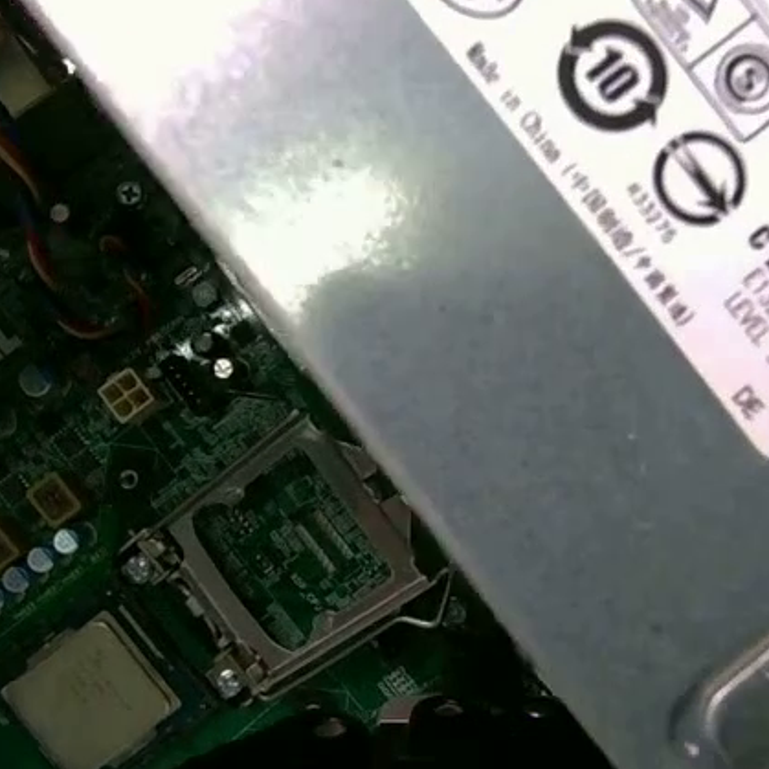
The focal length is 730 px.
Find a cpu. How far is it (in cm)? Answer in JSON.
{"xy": [89, 698], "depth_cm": 17.5}
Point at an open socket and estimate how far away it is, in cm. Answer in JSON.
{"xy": [289, 551], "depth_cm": 18.4}
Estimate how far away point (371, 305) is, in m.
0.04
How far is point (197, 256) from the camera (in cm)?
18.3
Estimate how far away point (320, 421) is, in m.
0.18
